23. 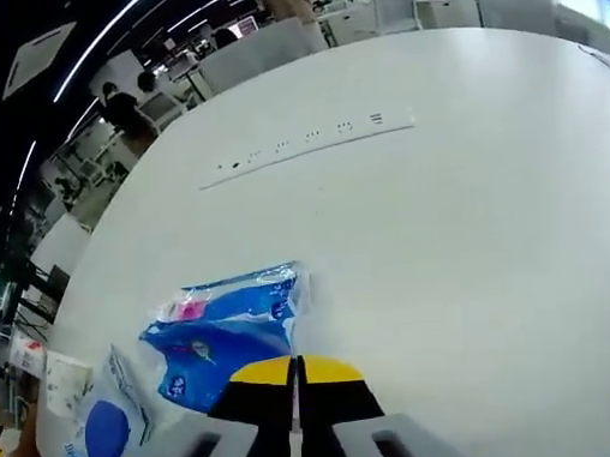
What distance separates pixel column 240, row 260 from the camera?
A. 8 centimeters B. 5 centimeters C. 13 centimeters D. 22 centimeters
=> D.
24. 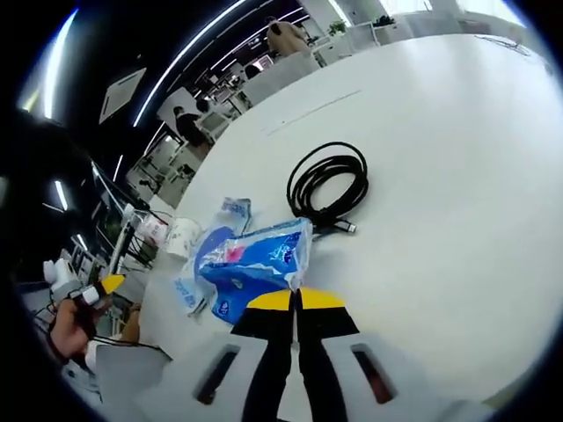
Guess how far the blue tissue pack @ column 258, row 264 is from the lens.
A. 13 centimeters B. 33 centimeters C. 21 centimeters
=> A.
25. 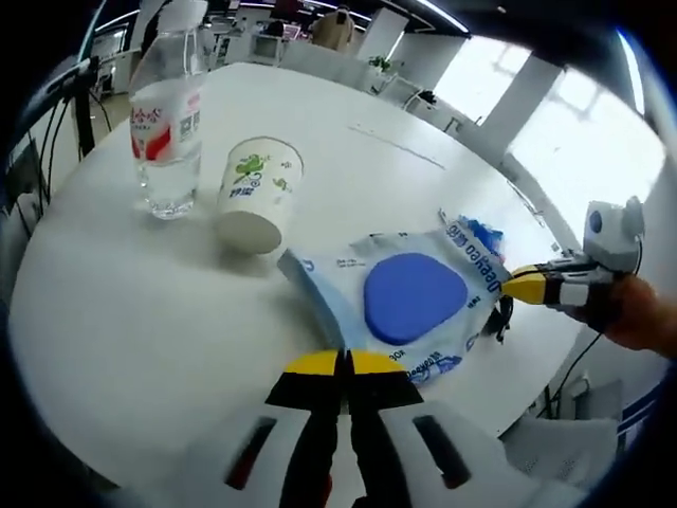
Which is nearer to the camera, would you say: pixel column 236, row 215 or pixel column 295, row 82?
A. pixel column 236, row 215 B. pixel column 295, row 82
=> A.
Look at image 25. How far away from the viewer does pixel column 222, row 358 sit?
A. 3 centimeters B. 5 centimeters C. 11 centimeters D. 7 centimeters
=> C.
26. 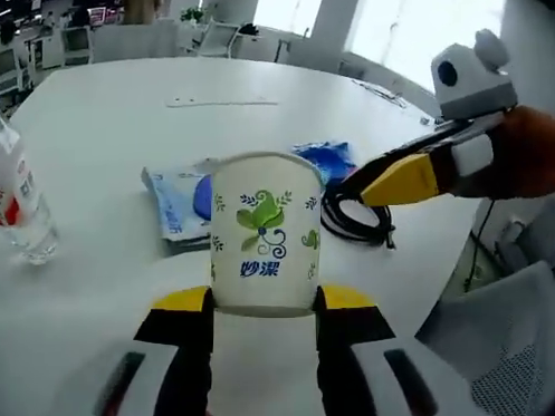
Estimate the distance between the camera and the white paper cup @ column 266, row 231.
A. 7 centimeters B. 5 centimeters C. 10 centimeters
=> C.
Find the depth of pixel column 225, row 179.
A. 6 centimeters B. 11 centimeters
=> B.
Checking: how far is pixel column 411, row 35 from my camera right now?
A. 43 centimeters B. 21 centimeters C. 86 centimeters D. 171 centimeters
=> D.
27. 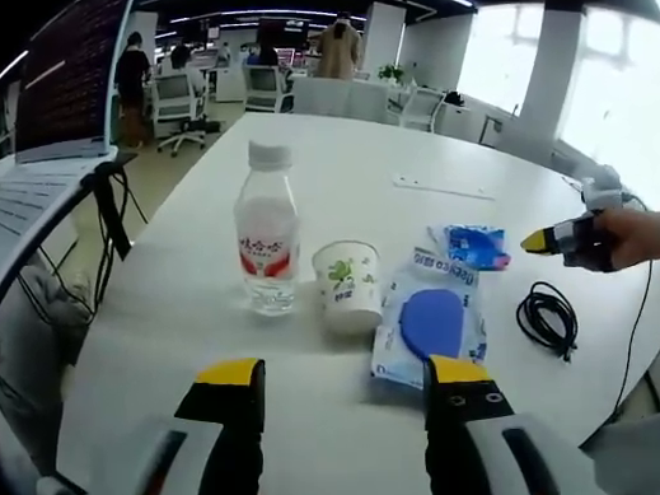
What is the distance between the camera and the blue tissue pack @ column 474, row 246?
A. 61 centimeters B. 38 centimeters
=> B.
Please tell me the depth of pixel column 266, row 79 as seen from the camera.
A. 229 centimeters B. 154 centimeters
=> A.
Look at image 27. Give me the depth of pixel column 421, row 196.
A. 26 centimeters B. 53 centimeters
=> B.
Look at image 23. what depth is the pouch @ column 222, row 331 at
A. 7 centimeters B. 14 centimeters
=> B.
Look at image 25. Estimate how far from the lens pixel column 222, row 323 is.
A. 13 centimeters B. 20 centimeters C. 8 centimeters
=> A.
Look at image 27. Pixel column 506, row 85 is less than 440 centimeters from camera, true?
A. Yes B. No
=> A.
